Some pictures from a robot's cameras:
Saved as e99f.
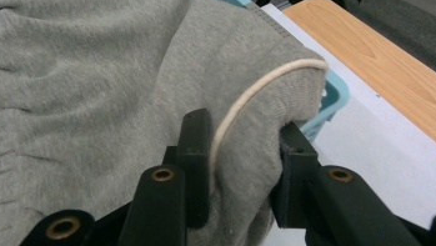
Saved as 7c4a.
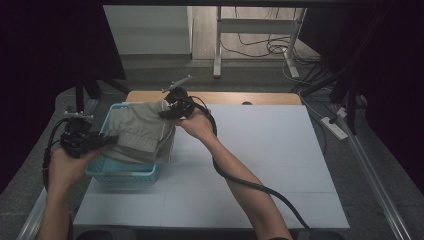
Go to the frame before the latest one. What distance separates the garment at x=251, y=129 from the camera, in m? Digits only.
0.088

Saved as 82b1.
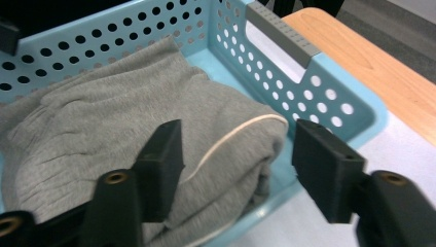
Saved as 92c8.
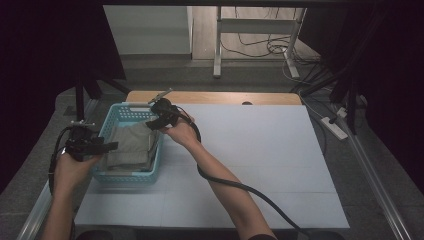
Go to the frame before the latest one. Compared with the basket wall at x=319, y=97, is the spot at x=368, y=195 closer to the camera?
yes

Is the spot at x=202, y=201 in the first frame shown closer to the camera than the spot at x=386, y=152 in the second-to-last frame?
yes

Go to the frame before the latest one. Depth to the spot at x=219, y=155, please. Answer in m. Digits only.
0.147

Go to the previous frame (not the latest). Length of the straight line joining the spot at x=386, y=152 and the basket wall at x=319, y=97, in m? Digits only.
0.101

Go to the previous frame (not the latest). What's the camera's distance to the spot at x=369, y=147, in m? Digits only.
0.209

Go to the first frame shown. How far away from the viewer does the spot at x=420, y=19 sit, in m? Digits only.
1.293

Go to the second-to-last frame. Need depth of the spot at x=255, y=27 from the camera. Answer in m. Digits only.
0.204

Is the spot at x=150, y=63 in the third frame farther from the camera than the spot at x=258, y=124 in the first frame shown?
yes

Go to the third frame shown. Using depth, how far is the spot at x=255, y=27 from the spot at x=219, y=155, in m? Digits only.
0.128

